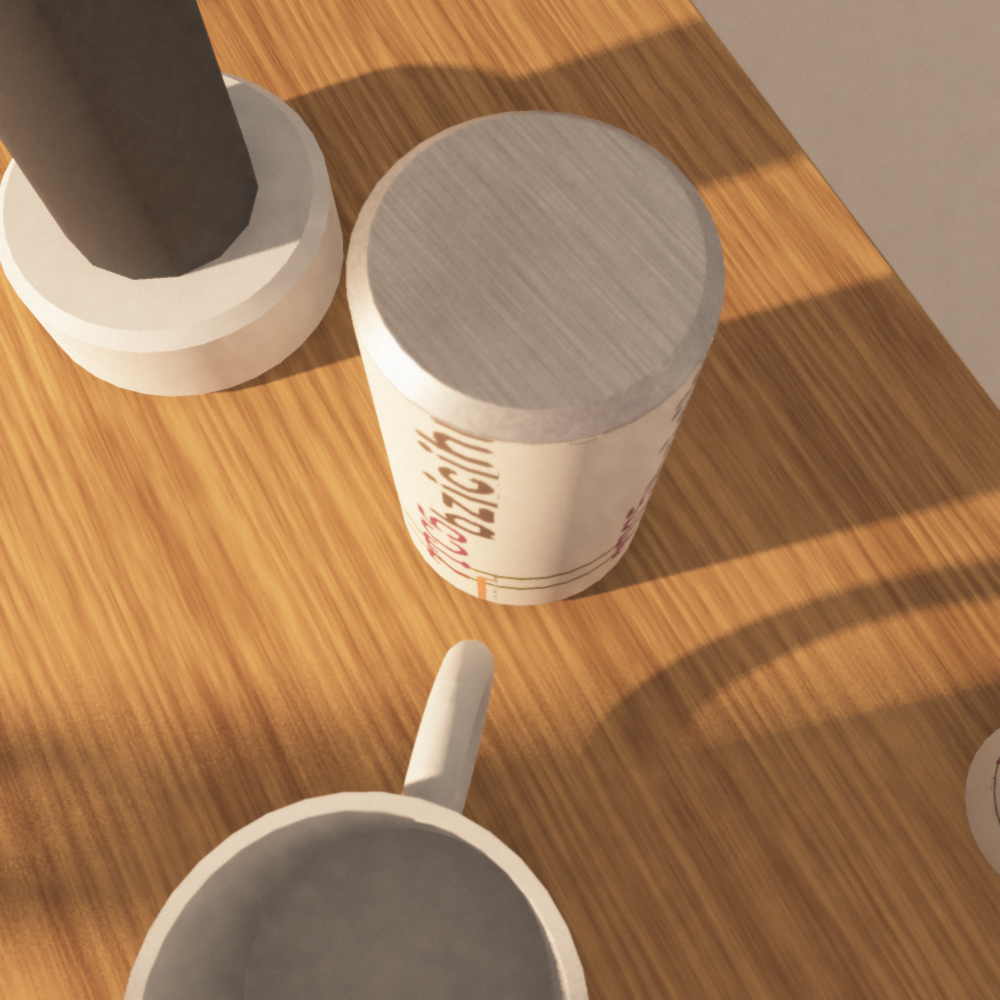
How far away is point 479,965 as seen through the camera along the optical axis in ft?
0.84

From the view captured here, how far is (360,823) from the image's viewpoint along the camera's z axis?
230 millimetres

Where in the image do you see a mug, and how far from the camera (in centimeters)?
[370,891], 26.2 centimeters

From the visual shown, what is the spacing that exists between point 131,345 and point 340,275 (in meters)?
0.07

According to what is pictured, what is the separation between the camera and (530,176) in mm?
190

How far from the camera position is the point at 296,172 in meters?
0.29

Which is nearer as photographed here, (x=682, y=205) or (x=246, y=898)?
(x=682, y=205)

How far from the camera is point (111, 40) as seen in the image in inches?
8.23

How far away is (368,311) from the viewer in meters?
0.18

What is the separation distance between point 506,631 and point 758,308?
4.81 inches

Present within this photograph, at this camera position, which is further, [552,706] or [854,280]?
[854,280]

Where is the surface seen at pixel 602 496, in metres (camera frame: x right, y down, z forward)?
(0.020, -0.001, 0.212)

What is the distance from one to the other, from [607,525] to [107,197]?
137 mm

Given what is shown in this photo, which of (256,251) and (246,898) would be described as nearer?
(246,898)

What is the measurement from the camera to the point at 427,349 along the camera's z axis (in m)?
0.18

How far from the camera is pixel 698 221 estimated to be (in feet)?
0.61

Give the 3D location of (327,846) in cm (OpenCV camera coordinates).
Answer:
(-4.1, 8.3, 25.9)

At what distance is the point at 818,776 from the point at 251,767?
144 mm
